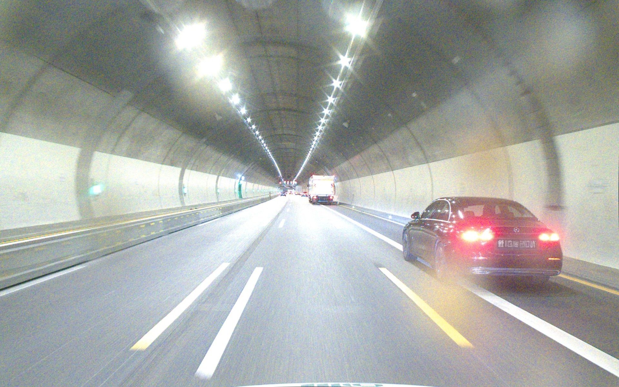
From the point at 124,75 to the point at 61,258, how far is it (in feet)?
44.9

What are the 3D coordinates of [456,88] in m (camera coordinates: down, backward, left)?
(-3.40, -18.21, -4.96)

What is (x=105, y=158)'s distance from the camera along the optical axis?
2606 cm

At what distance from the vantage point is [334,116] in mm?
40671

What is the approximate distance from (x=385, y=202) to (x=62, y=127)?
2618 centimetres

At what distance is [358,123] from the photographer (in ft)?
121

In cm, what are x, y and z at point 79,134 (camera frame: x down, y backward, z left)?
(-228, -2220, 1001)

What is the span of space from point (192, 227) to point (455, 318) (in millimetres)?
16236

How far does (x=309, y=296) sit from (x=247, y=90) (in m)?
28.6

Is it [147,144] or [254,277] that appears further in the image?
[147,144]

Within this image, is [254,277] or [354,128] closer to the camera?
[254,277]

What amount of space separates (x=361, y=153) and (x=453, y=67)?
29.3m

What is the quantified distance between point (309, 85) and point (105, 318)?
27.8m

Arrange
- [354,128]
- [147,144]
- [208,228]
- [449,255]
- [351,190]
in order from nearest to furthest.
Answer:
1. [449,255]
2. [208,228]
3. [147,144]
4. [354,128]
5. [351,190]

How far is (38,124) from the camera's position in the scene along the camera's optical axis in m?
18.7

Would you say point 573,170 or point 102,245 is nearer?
point 102,245

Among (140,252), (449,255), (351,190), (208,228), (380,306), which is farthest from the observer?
(351,190)

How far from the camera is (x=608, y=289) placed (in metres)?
8.51

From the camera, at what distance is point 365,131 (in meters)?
37.4

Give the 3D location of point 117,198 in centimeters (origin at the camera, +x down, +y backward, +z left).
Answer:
(43, -2805, 1064)

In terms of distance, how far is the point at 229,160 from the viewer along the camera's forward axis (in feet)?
210

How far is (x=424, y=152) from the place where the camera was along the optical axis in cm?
2724

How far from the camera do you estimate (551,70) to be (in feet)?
41.0
